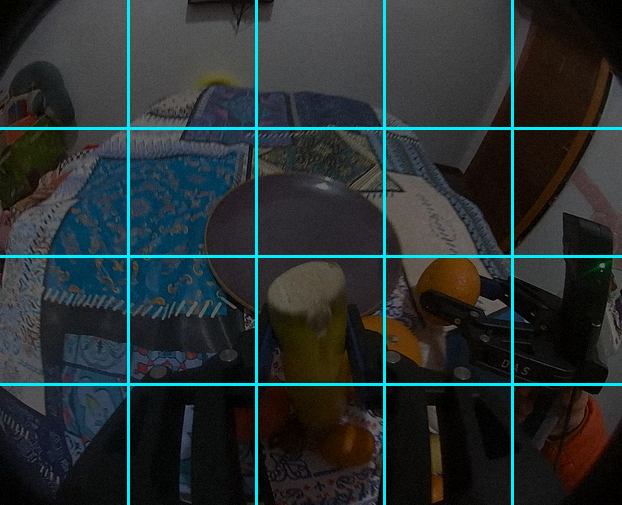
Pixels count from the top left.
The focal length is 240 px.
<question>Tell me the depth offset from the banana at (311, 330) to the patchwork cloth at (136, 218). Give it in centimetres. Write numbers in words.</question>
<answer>eleven centimetres</answer>
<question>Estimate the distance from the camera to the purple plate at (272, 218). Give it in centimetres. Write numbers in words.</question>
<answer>twenty-five centimetres</answer>
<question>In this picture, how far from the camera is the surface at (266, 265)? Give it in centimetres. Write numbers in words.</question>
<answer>twenty-one centimetres</answer>
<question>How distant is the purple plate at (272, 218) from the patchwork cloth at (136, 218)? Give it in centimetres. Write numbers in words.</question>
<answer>fifteen centimetres</answer>
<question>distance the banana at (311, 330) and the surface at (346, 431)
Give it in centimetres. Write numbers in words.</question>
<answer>nine centimetres</answer>
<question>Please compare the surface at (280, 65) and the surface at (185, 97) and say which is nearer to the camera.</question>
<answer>the surface at (185, 97)</answer>
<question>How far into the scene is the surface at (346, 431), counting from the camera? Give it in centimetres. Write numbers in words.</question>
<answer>twelve centimetres</answer>
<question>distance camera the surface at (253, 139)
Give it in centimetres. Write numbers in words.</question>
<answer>thirty-nine centimetres</answer>
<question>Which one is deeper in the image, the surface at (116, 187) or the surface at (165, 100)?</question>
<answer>the surface at (165, 100)</answer>
